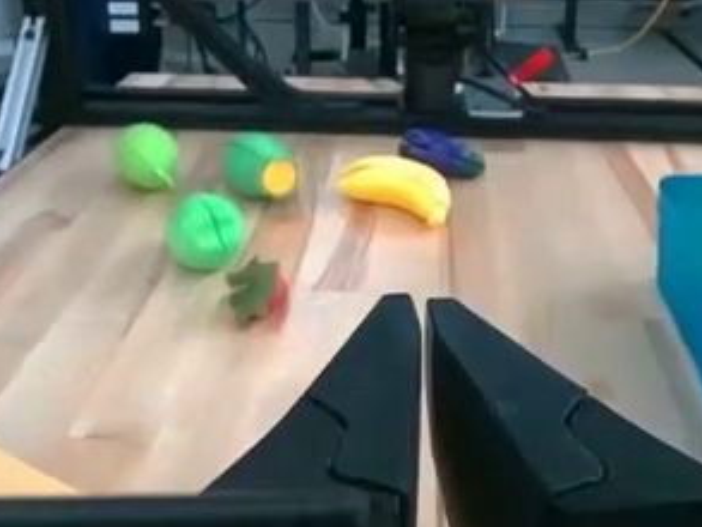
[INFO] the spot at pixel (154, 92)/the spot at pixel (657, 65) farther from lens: spot at pixel (657, 65)
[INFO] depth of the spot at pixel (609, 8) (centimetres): 431.1
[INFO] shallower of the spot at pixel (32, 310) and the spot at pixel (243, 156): spot at pixel (32, 310)
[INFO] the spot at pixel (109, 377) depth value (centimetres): 41.9
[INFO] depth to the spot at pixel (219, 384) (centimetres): 41.4
